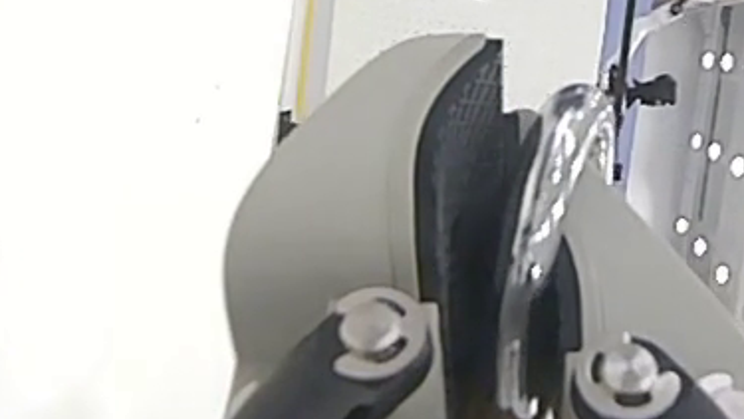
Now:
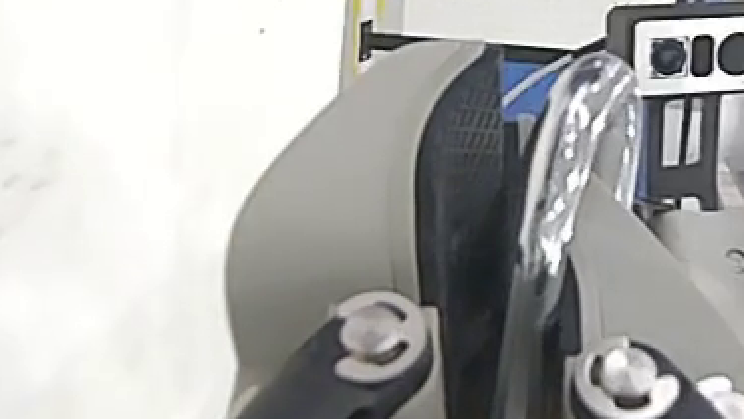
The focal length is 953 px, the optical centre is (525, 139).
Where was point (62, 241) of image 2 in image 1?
out of view
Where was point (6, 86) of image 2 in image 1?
out of view
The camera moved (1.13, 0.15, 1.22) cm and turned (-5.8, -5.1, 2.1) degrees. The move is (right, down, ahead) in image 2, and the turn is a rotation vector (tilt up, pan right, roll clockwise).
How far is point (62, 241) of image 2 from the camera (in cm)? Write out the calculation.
In image 1: out of view, so can't triangulate
Depth by eye ≈ 36.0 cm
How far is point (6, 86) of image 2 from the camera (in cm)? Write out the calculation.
In image 1: out of view, so can't triangulate
Depth by eye ≈ 30.9 cm
